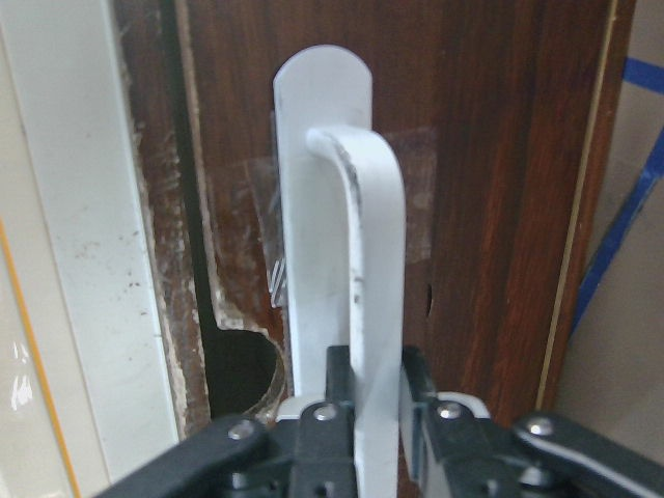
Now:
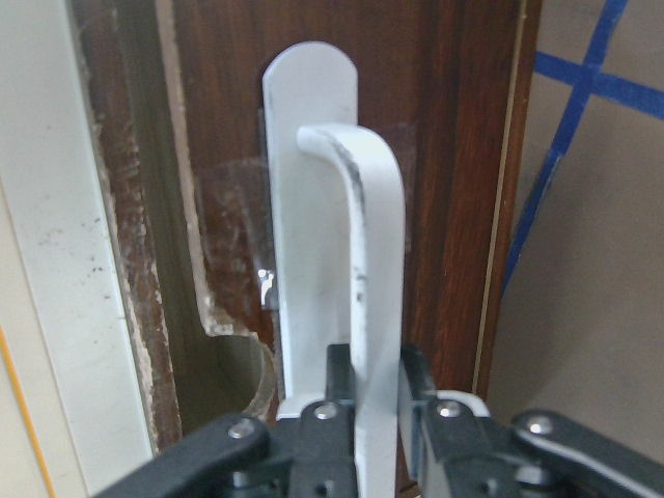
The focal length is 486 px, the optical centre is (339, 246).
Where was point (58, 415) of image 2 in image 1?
[90, 432]
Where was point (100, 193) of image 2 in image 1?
[139, 206]
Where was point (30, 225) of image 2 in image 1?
[67, 237]
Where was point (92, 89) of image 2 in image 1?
[133, 97]
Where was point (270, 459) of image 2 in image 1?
on the gripper
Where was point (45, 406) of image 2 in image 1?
[77, 422]
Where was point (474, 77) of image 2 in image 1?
[552, 85]
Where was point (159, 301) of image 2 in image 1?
[196, 320]
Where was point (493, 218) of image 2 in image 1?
[566, 242]
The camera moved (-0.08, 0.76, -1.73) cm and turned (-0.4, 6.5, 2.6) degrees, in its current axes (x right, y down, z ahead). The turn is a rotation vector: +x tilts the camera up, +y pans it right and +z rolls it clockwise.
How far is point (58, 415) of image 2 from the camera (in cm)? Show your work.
Same point in image 1: (90, 432)
Lens distortion: small
Without the rotation = (90, 432) rotated by (0.4, -6.5, -2.6) degrees = (26, 454)
Parallax in y = 454 - 415 = 39 px
Pixels from centre = 454 - 246 = 208 px
Depth = (focal length × move down - pixels from centre × move ahead) / parallax = (486 × 0.76 - 208 × (-1.73)) / 39 = (369.36 - (-359.84)) / 39 = 729.2 / 39 = 18.7 cm
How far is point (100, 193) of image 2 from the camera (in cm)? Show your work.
Same point in image 1: (139, 206)
Lens distortion: small
Without the rotation = (139, 206) rotated by (0.4, -6.5, -2.6) degrees = (69, 211)
Parallax in x = 69 - 100 = -31 px
Pixels from centre = 69 - 339 = -270 px
Depth = (focal length × move right - pixels from centre × move ahead) / parallax = (486 × (-0.08) - (-270) × (-1.73)) / (-31) = (-38.88 - 467.1) / (-31) = -505.98 / (-31) = 16.3 cm
